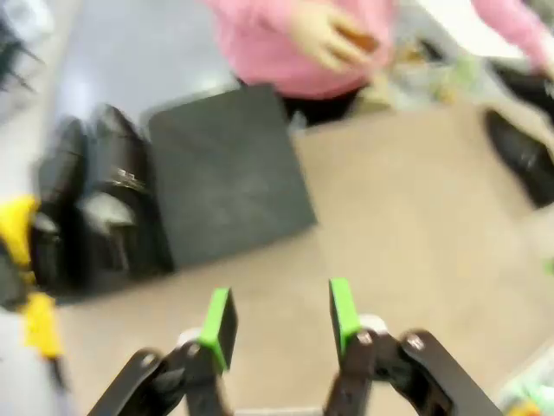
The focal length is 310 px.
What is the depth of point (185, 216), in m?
0.431
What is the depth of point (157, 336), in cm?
44.2
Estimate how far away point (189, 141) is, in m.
0.444
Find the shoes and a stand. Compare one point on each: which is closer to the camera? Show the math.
Shoes: at (118, 191), depth ≈ 34.2 cm
Stand: at (226, 173), depth ≈ 44.3 cm
Comparison: 34.2 < 44.3
Answer: shoes
